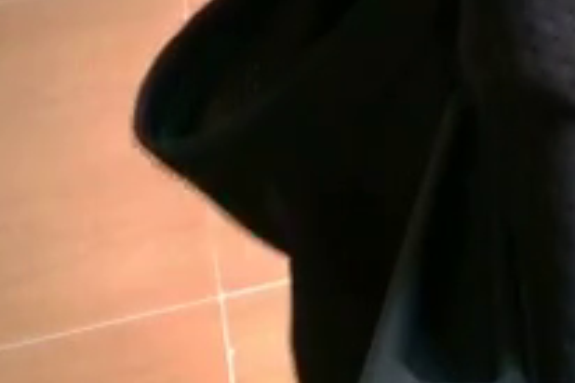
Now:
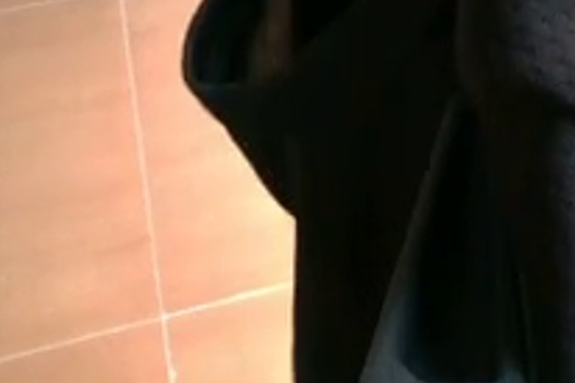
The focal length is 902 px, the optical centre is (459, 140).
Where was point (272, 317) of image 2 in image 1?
hidden
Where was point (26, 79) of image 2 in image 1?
[91, 57]
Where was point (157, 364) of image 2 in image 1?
[216, 342]
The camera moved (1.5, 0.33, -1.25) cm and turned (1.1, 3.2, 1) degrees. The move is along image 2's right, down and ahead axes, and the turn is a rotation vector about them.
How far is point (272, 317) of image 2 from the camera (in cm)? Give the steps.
In image 1: hidden, so can't triangulate
Depth ≈ 134.6 cm
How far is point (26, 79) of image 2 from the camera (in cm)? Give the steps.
In image 1: (91, 57)
Lens distortion: small
With the camera's turn undone = (91, 57) rotated by (-1.1, -3.2, -1) degrees = (30, 80)
Shift in x = 30 - 26 = 4 px, too small to triangulate
Depth ≈ 164.6 cm
